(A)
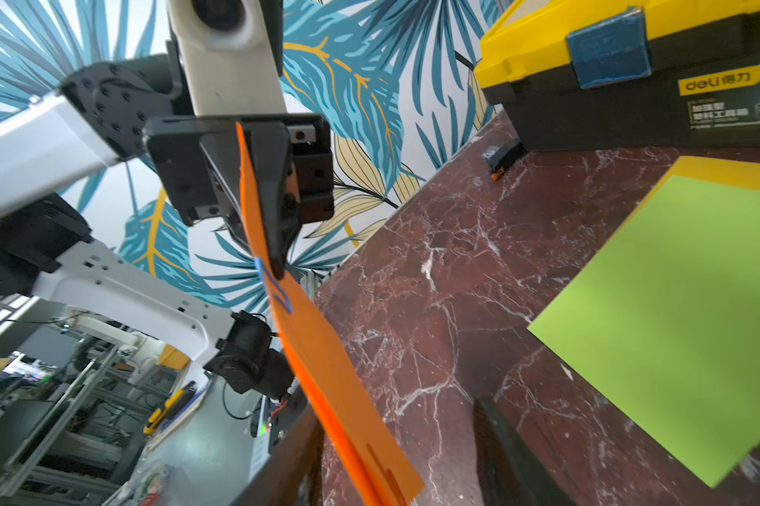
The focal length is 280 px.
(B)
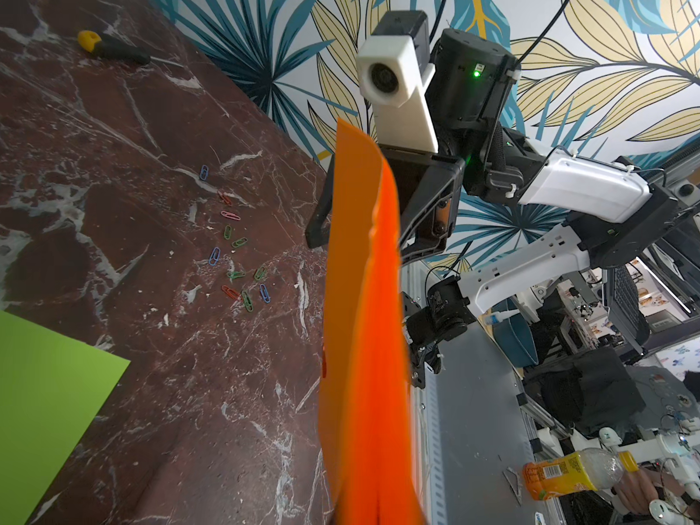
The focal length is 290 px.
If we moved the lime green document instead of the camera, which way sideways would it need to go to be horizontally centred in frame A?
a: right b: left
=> b: left
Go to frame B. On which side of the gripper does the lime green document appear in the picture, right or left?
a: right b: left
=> b: left
